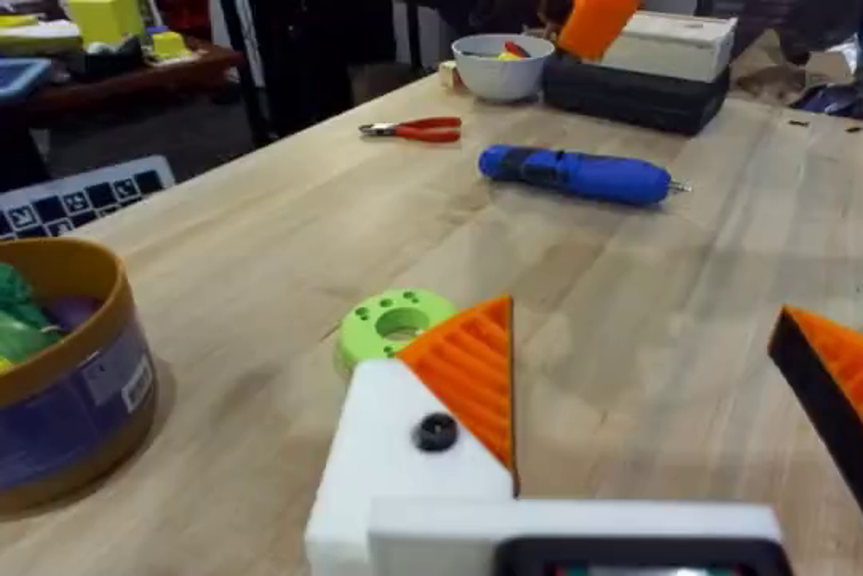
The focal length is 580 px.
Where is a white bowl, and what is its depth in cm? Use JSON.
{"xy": [504, 64], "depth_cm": 80.4}
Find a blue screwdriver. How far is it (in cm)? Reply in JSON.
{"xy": [577, 173], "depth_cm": 60.6}
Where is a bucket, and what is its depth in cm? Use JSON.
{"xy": [58, 376], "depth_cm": 28.5}
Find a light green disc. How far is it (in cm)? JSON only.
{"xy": [393, 325], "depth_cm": 43.6}
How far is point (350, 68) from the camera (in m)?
2.553
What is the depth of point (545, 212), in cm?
60.2
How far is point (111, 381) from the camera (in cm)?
31.3
